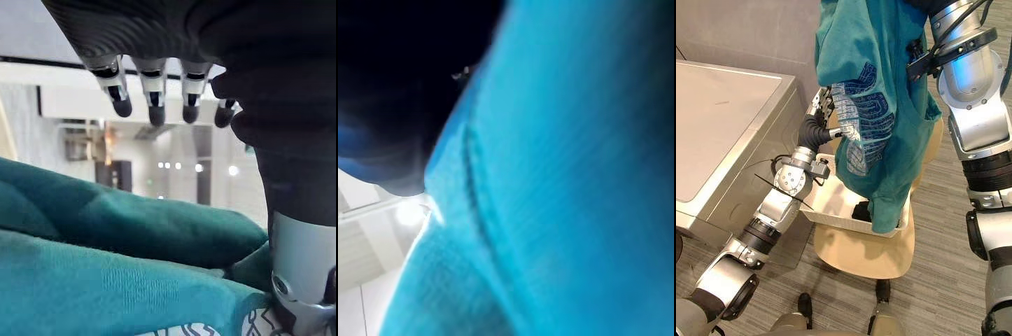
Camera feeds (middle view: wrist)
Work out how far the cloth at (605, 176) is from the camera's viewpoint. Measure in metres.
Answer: Roughly 0.049 m.
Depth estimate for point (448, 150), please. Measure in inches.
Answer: Depth: 2.1 in.
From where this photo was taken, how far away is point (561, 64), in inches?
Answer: About 2.3 in from the camera.
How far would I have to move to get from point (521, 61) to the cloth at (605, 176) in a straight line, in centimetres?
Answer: ~4.2 cm
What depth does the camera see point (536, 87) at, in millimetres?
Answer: 63 mm or so.
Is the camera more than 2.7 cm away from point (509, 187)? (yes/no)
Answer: yes
